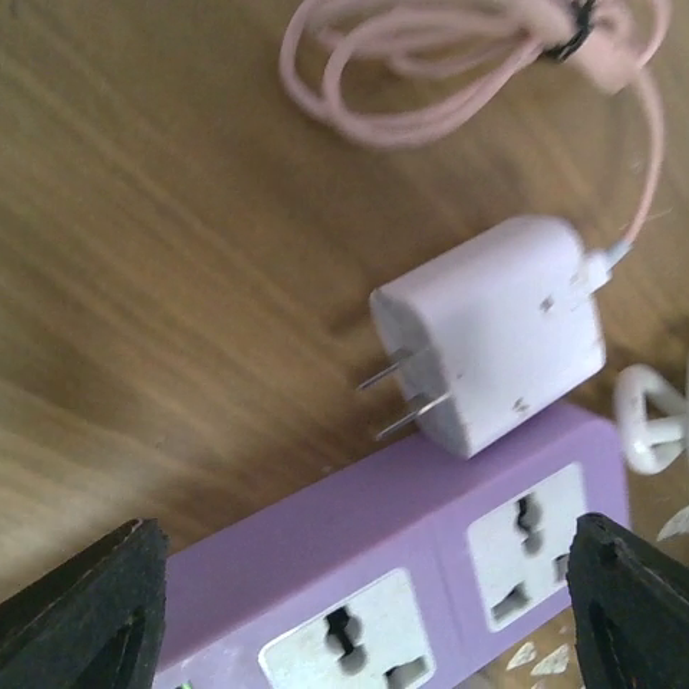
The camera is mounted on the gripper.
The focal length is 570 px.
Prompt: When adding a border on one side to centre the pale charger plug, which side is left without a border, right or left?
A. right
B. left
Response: B. left

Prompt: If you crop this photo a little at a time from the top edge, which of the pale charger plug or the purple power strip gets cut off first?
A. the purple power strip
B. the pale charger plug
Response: B. the pale charger plug

